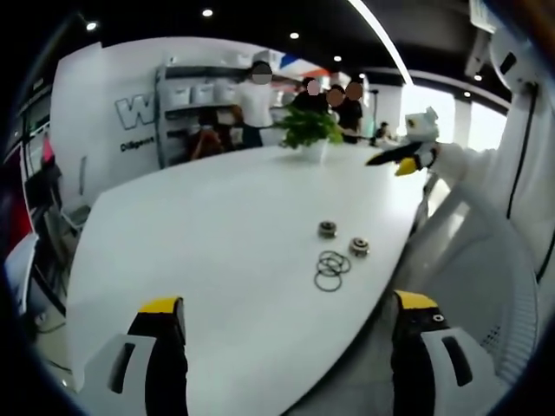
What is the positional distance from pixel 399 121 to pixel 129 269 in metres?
5.559

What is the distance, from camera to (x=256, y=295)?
24.8 centimetres

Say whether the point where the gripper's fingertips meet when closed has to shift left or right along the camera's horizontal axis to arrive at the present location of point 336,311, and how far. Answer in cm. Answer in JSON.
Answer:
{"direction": "right", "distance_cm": 6.9}

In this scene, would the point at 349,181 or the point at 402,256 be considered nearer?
the point at 402,256

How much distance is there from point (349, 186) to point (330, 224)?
31.6 cm

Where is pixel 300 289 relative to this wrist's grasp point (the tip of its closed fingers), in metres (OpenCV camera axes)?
(0.022, 0.056, 0.144)

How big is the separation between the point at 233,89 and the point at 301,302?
7.590 ft

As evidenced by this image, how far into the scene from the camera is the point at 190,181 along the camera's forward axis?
27.58 inches

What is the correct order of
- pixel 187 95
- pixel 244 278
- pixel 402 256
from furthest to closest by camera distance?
pixel 187 95 → pixel 402 256 → pixel 244 278

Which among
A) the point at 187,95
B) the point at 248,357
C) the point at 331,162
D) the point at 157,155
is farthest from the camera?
the point at 157,155

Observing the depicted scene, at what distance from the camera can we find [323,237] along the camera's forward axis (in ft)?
1.225

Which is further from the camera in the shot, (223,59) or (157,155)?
(157,155)

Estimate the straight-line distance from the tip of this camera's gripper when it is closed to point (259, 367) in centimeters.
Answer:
12.5

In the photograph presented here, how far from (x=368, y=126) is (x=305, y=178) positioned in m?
1.800

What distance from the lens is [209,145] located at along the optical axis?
163.8 cm

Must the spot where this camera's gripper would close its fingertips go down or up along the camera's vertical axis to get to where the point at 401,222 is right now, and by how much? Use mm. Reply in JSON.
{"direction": "up", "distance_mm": 33}

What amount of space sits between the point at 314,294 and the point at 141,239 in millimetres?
400

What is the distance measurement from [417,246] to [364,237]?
0.410ft

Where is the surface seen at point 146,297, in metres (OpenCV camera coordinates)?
(-0.221, 0.137, 0.213)

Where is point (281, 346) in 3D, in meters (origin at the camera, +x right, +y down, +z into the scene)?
(-0.003, 0.159, 0.178)

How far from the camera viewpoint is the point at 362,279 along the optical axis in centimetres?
26.9

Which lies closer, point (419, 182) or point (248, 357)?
point (248, 357)

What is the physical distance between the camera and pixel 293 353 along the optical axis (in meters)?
0.170

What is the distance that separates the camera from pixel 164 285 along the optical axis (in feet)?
0.797

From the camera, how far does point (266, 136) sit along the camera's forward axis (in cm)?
142.3

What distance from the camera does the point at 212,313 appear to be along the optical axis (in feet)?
0.701

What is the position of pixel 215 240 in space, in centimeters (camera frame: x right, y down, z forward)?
(-14.0, 5.7, 35.9)
